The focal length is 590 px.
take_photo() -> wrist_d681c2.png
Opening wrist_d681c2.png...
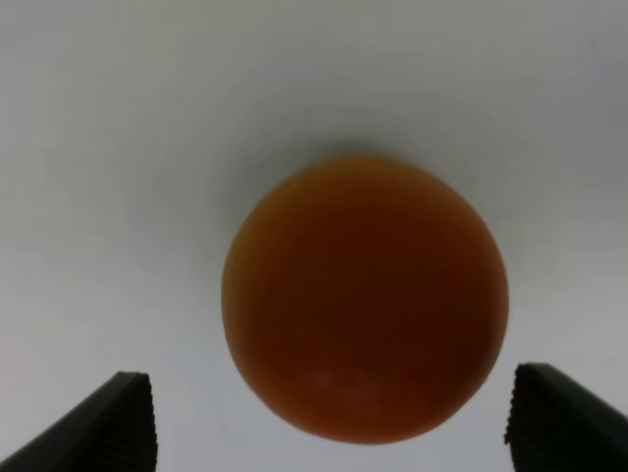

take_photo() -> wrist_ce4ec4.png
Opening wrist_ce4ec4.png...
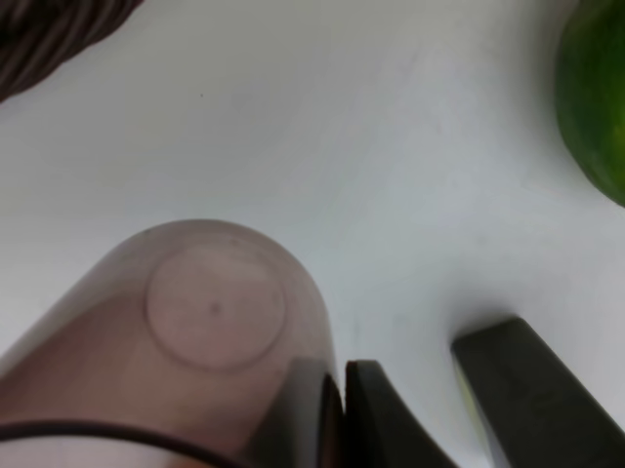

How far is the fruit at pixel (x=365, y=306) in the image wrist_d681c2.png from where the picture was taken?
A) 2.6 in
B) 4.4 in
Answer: B)
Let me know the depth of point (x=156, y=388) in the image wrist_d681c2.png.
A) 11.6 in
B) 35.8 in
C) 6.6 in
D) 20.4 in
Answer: C)
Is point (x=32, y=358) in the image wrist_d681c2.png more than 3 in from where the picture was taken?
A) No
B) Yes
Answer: B)
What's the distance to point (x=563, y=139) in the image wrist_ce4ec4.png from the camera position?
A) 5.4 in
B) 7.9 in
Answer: B)
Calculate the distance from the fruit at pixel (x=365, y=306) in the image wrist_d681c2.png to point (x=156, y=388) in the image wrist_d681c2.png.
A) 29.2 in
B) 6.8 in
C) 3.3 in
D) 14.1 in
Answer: C)
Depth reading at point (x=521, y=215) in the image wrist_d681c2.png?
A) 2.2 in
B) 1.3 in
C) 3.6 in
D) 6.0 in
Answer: D)
